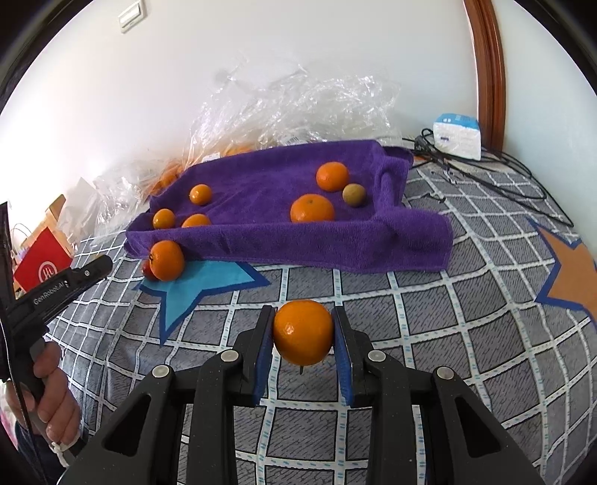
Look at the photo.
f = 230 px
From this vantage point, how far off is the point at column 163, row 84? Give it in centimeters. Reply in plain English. The z-distance from the camera to the point at column 163, row 84 is 36.1 cm.
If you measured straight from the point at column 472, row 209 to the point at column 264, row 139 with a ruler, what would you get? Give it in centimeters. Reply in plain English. The direct distance between the point at column 472, row 209 and the point at column 264, row 139 works out to 36.3 cm.
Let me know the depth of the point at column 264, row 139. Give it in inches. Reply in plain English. The camera sees the point at column 264, row 139 at a depth of 15.4 in.
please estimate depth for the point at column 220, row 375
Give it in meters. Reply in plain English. From the lens, the point at column 220, row 375 is about 0.063 m away.
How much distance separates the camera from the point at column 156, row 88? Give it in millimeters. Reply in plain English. The z-distance from the camera to the point at column 156, row 88 is 366 mm.
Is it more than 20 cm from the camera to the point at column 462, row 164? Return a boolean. True
